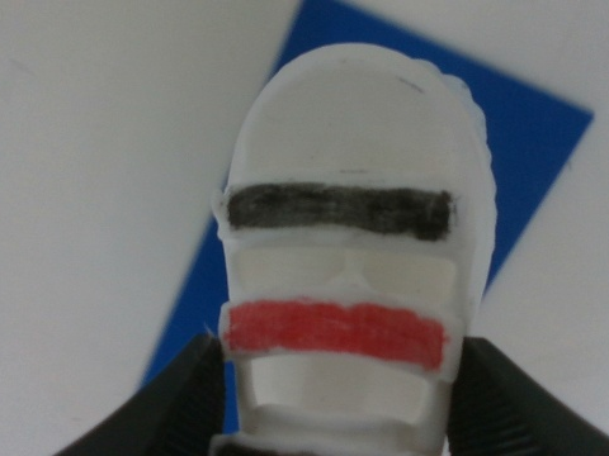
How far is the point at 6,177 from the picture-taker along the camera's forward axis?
209mm

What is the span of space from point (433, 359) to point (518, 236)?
10.2 centimetres

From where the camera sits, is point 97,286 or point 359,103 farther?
point 97,286

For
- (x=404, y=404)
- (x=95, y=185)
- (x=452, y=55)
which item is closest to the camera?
(x=404, y=404)

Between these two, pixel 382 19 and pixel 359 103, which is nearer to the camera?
pixel 359 103

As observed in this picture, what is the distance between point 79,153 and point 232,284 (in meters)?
0.13

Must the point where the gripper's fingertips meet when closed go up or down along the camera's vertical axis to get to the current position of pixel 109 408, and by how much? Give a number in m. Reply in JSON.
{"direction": "down", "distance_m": 0.037}

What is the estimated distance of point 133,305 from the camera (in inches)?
8.32

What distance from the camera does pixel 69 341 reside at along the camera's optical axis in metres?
0.22

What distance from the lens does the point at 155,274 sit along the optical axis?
0.21 metres

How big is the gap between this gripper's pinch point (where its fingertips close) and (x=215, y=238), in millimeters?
95

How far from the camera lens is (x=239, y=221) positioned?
3.92 inches

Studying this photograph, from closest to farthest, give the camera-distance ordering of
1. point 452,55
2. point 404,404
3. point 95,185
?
point 404,404 → point 452,55 → point 95,185

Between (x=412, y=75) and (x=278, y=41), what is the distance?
4.4 cm

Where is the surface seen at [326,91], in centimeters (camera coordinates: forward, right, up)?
(10.7, 0.4, 2.5)

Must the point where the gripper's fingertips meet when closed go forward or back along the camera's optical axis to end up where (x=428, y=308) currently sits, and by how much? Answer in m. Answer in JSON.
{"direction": "back", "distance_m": 0.021}

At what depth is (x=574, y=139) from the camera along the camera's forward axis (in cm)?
17.7

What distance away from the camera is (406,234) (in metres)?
0.10

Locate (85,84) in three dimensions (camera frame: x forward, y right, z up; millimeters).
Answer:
(197, -75, 50)

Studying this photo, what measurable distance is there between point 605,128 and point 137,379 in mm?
182

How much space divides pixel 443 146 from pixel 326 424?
0.05 m

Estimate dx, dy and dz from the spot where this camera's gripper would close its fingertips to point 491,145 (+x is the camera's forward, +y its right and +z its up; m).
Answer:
(0.061, 0.053, 0.059)

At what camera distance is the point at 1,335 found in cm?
22.3

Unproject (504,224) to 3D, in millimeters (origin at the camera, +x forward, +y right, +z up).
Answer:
(186, 64, 1)

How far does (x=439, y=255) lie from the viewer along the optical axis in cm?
9.7

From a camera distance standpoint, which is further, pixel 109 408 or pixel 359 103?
pixel 109 408
